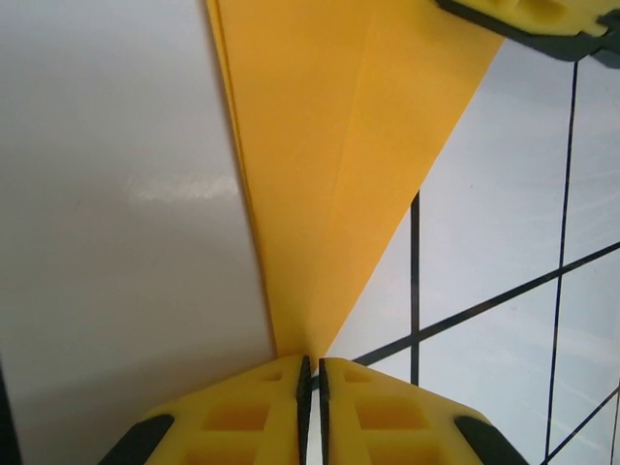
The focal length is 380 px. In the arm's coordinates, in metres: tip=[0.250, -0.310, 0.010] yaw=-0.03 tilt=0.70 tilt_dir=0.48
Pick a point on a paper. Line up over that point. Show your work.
Paper: at (329, 145)
Spot straight below the gripper: (306, 369)
Error right in the image ~ 0.005 m
Error up in the image ~ 0.055 m
Image right, in the arm's axes = (cos(yaw), sin(yaw)) = (cos(-0.03), sin(-0.03)) = (1.000, -0.030)
Image up, in the arm's axes = (-sin(yaw), cos(yaw)) = (0.030, 1.000)
Move = error right * image right + error up * image up = 0.005 * (1.000, -0.030) + 0.055 * (0.030, 1.000) = (0.007, 0.055) m
Goal = tip + move = (0.250, -0.310) + (0.007, 0.055) = (0.257, -0.255) m
Length of the move = sqrt(0.007**2 + 0.055**2) = 0.055 m
Already lined up (within 0.02 m)? 0.055 >= 0.02, so no
